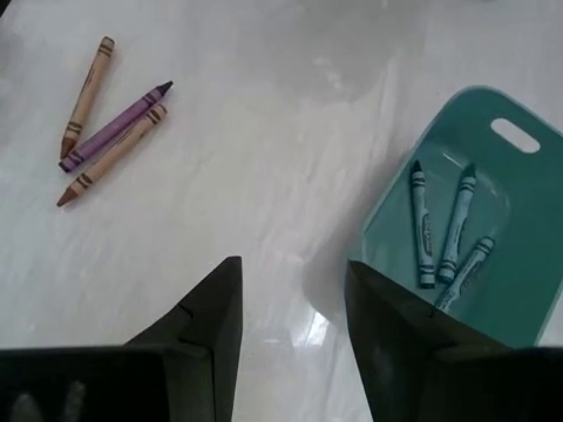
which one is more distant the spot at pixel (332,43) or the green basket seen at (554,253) Probably the spot at pixel (332,43).
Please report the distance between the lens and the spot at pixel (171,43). Roughly 0.273 metres from the viewpoint.
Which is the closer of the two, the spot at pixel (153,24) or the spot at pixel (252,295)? The spot at pixel (252,295) is nearer.
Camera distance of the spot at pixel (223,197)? Somewhere near 0.250 metres.
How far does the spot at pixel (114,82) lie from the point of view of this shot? Roughly 0.256 metres from the viewpoint.
